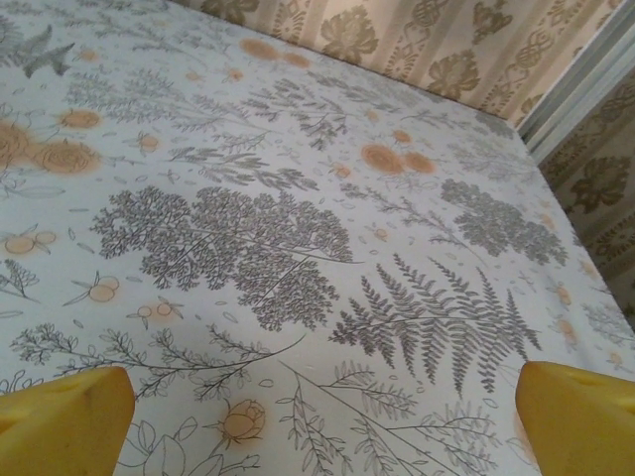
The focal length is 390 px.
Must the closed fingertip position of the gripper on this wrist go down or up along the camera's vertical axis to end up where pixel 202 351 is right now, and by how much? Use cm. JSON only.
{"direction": "down", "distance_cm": 2.0}

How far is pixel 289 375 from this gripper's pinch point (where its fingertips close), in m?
0.109

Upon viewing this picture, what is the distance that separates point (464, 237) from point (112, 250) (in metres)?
0.257

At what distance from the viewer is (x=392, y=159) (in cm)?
35.7

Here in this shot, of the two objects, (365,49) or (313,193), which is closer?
(313,193)

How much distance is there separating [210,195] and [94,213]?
0.068 meters

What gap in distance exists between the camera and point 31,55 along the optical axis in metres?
0.279

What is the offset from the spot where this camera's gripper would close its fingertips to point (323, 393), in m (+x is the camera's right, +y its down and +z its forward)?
(0.001, 0.043, 0.102)

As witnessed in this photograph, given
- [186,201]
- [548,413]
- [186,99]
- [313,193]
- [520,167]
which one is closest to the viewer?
[548,413]

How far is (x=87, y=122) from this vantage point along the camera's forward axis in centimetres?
25.7

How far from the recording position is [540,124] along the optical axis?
1.660ft

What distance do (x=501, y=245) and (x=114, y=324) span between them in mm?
295

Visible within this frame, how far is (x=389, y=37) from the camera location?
0.448 meters

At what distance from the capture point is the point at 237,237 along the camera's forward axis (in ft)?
0.785

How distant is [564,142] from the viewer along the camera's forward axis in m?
0.501

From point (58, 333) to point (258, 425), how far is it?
0.099 meters

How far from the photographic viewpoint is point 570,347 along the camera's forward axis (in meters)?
0.278

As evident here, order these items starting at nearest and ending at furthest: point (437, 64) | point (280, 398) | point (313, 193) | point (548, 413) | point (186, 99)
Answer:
point (548, 413) → point (280, 398) → point (313, 193) → point (186, 99) → point (437, 64)

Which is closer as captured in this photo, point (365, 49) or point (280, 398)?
point (280, 398)

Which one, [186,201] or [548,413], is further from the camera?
[186,201]

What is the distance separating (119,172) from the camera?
240mm

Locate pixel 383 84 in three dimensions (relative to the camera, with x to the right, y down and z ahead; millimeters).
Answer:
(74, -179, 453)

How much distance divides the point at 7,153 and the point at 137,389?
16.1 centimetres

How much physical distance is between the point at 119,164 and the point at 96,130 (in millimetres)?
34

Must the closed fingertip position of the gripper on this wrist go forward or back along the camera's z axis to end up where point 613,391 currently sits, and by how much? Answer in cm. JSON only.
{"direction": "back", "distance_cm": 2.0}

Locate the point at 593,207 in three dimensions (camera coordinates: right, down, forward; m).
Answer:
(0.313, -0.034, 0.439)

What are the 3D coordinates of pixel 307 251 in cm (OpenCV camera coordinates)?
(-0.9, 0.9, 25.1)
